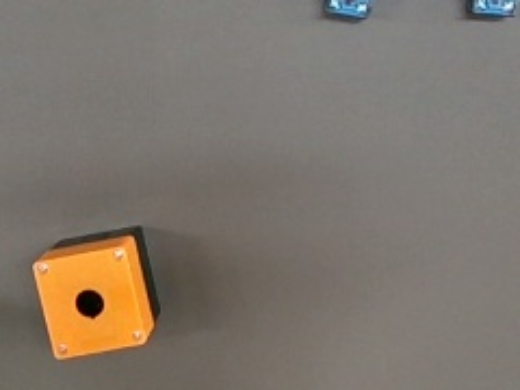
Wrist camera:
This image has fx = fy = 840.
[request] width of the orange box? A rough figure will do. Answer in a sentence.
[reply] To grasp the orange box, the gripper must open about 3 inches.
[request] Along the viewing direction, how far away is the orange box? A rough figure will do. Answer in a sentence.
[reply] From where the picture was taken, the orange box is about 25 inches away.
